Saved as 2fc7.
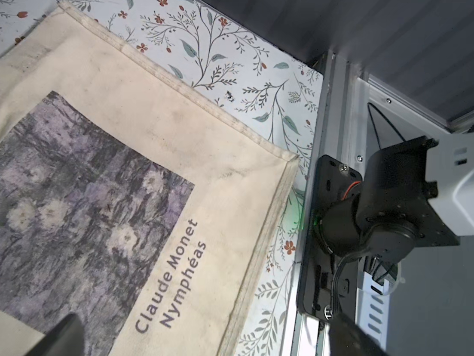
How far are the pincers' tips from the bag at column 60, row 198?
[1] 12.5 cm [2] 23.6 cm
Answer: [2]
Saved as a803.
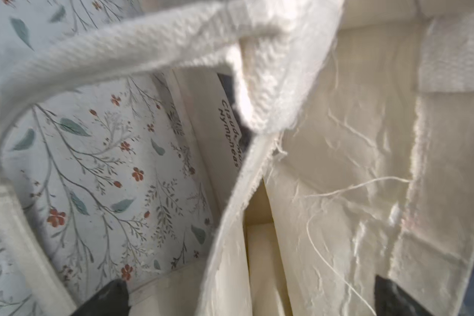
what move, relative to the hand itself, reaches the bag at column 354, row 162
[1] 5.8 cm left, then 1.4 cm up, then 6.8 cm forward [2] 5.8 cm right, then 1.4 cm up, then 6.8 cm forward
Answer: [2]
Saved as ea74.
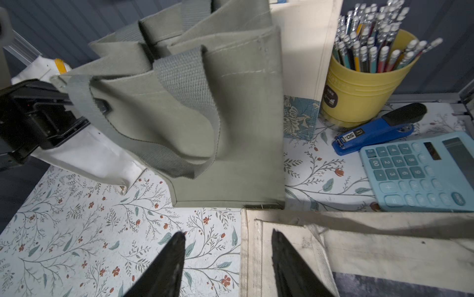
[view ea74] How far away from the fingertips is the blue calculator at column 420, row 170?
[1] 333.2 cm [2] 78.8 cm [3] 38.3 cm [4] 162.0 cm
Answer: [3]
